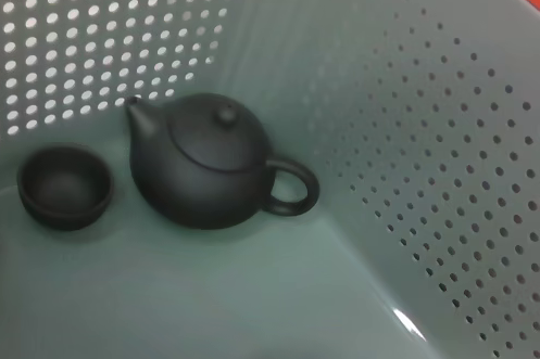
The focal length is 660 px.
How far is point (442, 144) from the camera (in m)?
0.31
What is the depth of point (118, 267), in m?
0.34
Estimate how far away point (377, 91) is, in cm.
33.3
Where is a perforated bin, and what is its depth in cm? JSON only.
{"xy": [135, 350], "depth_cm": 32.6}
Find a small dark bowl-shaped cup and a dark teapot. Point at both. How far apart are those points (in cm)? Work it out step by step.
Small dark bowl-shaped cup: at (65, 180), depth ~ 34.8 cm
Dark teapot: at (205, 166), depth ~ 33.9 cm
Offset in the image plane ~ 7.4 cm
Depth offset = 34.8 - 33.9 = 0.9 cm
Distance = sqrt(offset in the image plane**2 + depth offset**2) = sqrt(7.4**2 + 0.9**2) = 7.5 cm
